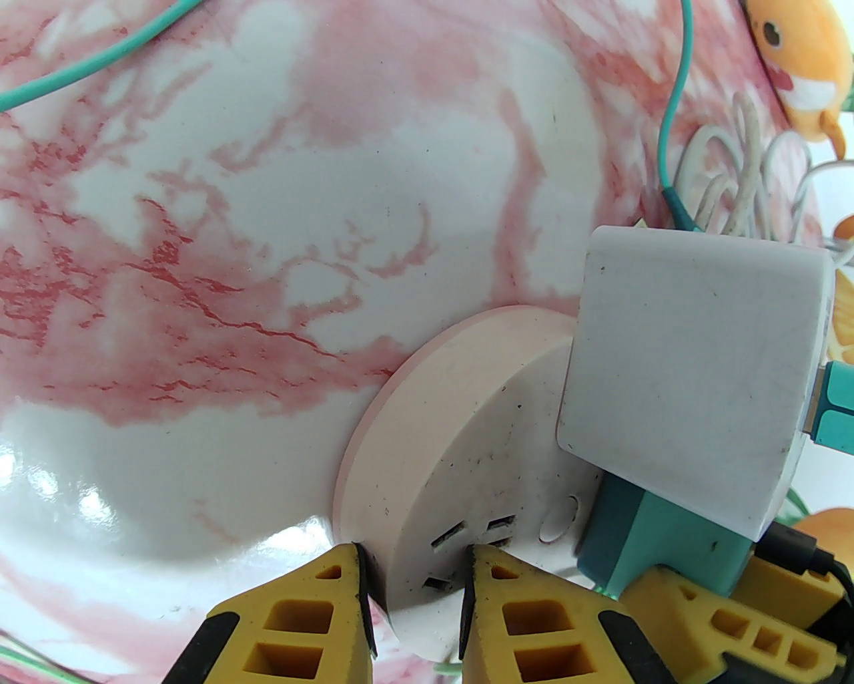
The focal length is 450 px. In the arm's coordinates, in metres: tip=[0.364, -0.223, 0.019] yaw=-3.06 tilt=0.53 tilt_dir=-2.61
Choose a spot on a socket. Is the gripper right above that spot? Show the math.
Socket: pixel (460, 413)
Where the gripper would land: (390, 551)
Error right in the picture ≈ 0.010 m
Error up in the picture ≈ 0.034 m
Picture right, in the arm's axes = (cos(yaw), sin(yaw)) = (cos(-3.06), sin(-3.06)) = (-0.997, -0.082)
Picture up, in the arm's axes = (-sin(yaw), cos(yaw)) = (0.082, -0.997)
Move = error right × picture right + error up × picture up = 0.010 × (-0.997, -0.082) + 0.034 × (0.082, -0.997) = (-0.007, -0.035) m
Target = tip + move = (0.364, -0.223) + (-0.007, -0.035) = (0.357, -0.258) m
Distance to move = √((-0.007)² + (-0.035)²) = 0.036 m
Lined up (within 0.02 m)? 0.036 ≥ 0.02, so no
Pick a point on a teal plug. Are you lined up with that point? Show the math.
Teal plug: pixel (661, 540)
Where the gripper would land: (390, 551)
Error right in the picture ≈ 0.052 m
Error up in the picture ≈ 0.001 m
Picture right, in the arm's axes = (cos(yaw), sin(yaw)) = (cos(-3.06), sin(-3.06)) = (-0.997, -0.082)
Picture up, in the arm's axes = (-sin(yaw), cos(yaw)) = (0.082, -0.997)
Move = error right × picture right + error up × picture up = 0.052 × (-0.997, -0.082) + 0.001 × (0.082, -0.997) = (-0.052, -0.005) m
Target = tip + move = (0.364, -0.223) + (-0.052, -0.005) = (0.312, -0.228) m
Distance to move = √((-0.052)² + (-0.005)²) = 0.052 m
Lined up (within 0.02 m)? 0.052 ≥ 0.02, so no
